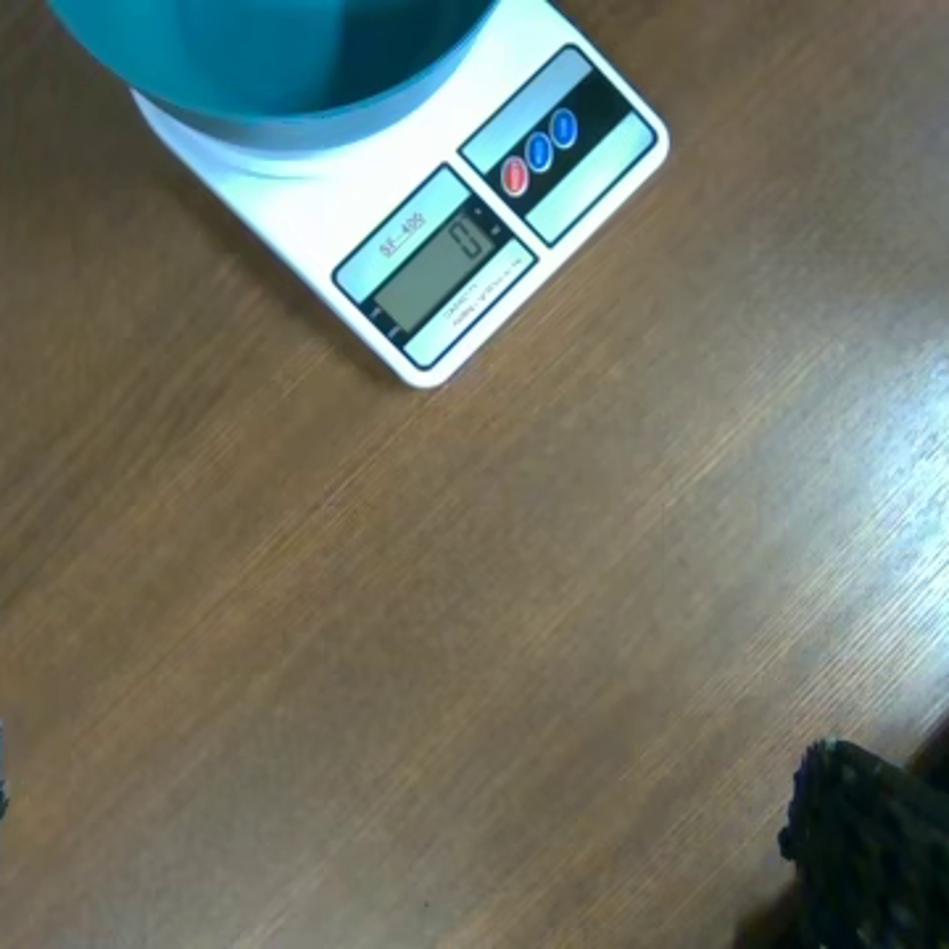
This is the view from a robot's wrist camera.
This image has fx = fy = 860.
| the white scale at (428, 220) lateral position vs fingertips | right by 0.7 cm |
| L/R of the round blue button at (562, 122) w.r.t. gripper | right |
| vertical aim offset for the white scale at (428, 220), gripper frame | up by 1.2 cm |
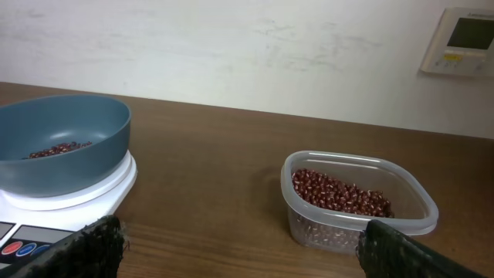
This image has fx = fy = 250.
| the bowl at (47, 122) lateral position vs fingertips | left by 28.0 cm |
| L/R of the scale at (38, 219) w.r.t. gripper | left |
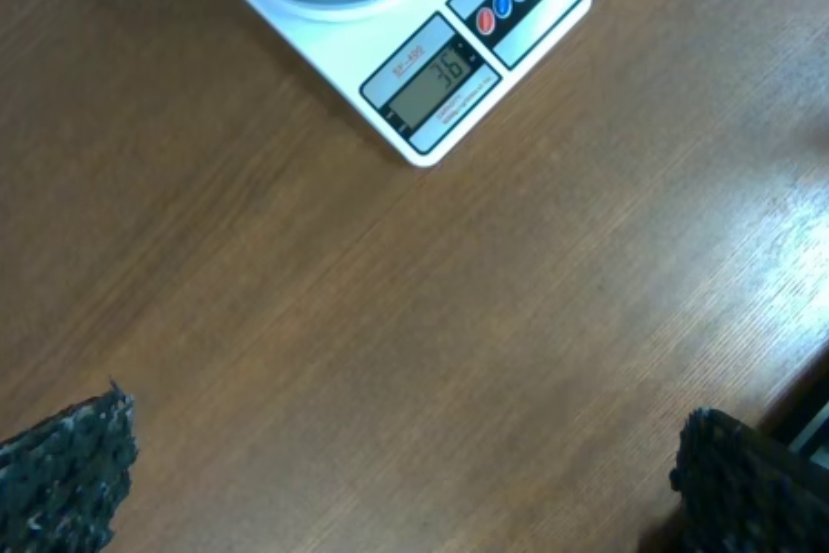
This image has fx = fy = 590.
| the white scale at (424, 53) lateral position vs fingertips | right by 0.5 cm |
